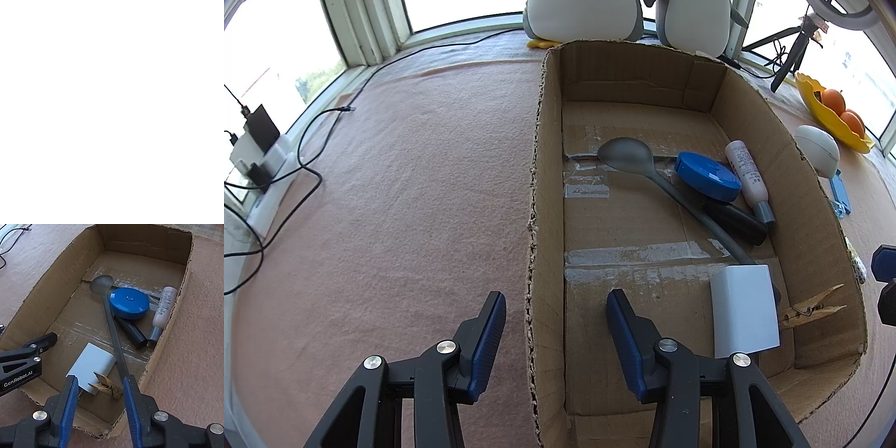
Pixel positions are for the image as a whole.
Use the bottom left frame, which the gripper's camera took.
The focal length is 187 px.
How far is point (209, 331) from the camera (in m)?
0.201
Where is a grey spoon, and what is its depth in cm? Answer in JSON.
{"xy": [114, 328], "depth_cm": 22.5}
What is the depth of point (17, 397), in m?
0.233
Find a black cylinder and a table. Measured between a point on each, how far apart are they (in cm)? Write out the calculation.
Black cylinder: pixel (131, 331), depth ≈ 21.0 cm
Table: pixel (205, 364), depth ≈ 18.6 cm
Offset in the image plane ≈ 9.2 cm
Depth offset = 21.0 - 18.6 = 2.4 cm
Straight-line distance = √(offset in the image plane² + depth offset²) = √(9.2² + 2.4²) = 9.5 cm
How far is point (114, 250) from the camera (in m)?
0.303
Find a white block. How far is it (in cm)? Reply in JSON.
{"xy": [93, 367], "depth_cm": 19.1}
